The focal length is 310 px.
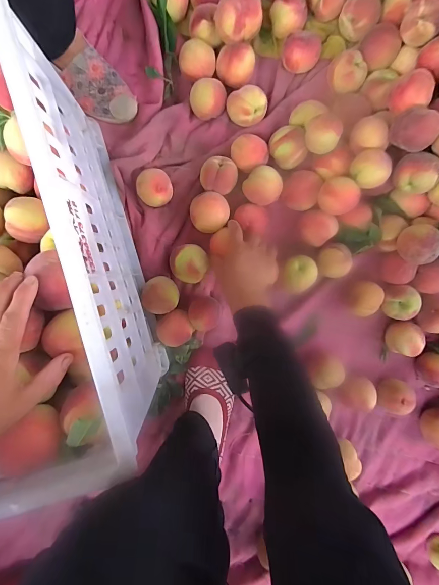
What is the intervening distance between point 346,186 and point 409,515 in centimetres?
65.0

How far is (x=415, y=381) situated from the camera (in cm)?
62.3

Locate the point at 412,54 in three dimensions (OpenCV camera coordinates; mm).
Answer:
(323, -402, 516)

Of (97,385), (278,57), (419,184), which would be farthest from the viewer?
(278,57)

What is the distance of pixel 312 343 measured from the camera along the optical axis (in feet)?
1.955

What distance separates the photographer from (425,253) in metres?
0.496

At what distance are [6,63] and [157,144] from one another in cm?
30.5

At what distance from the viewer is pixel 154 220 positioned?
1.839 ft

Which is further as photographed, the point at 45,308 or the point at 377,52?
the point at 377,52

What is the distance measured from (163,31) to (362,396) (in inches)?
29.00

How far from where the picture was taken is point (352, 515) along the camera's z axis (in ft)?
0.836

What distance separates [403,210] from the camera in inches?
21.64

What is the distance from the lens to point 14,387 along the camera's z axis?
28.7 cm

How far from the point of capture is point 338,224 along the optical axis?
0.544m

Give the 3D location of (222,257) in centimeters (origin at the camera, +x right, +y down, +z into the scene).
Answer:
(0.5, -6.2, 52.1)

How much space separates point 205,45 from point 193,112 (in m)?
0.101

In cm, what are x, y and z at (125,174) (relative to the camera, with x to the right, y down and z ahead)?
(-16.9, -21.3, 54.6)

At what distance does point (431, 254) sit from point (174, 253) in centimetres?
41.6

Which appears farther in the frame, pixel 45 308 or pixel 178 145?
pixel 178 145

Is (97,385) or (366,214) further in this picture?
(366,214)

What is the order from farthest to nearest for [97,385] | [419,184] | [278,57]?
1. [278,57]
2. [419,184]
3. [97,385]

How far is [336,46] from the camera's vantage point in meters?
0.548

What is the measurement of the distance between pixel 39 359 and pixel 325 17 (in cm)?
71.0
